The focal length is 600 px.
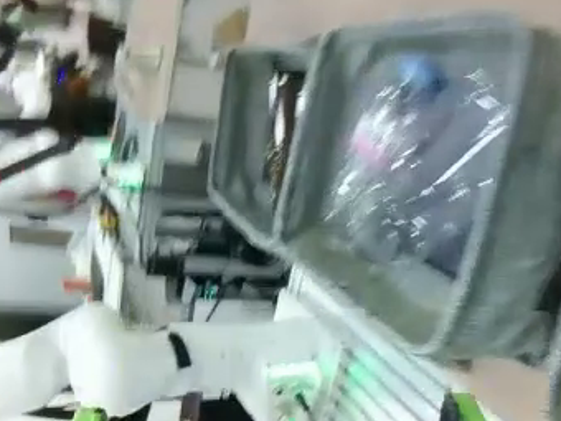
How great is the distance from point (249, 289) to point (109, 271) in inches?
22.44

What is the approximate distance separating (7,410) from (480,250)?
2.160 ft

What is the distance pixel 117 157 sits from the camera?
2472mm

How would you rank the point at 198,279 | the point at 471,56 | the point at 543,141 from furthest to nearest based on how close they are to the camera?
the point at 198,279 > the point at 471,56 > the point at 543,141

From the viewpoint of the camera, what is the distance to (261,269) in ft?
7.568

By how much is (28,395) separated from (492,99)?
662 millimetres

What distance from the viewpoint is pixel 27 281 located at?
466.0 cm

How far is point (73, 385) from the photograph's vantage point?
2.556 feet

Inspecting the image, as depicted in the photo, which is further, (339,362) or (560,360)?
(339,362)

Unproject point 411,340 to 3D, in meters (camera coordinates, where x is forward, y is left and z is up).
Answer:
(0.369, -0.084, -0.082)

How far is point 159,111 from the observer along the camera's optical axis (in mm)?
2032

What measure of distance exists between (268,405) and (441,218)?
1.752ft

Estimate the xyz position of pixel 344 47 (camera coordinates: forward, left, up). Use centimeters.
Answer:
(56.0, -6.1, 15.7)

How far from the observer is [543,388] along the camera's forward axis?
15.23 inches

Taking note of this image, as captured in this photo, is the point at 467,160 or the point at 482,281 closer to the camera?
the point at 482,281

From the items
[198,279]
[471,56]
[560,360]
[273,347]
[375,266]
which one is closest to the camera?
[560,360]

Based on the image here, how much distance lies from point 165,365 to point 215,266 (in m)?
1.427

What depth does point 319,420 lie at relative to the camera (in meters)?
0.919

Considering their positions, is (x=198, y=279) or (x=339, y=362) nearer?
(x=339, y=362)

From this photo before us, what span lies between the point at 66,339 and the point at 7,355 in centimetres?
8.9

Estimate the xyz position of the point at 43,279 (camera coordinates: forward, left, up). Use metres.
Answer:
(4.695, 1.963, -0.556)

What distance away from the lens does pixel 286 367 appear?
90.6 cm

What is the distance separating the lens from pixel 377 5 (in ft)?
2.057
